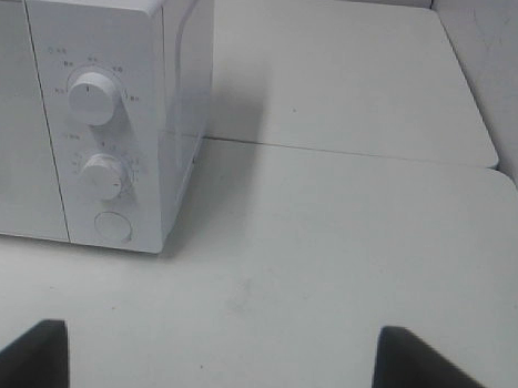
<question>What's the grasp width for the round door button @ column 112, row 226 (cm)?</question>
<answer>roughly 3.4 centimeters</answer>
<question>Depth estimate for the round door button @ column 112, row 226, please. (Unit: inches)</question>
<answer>roughly 20.5 inches</answer>
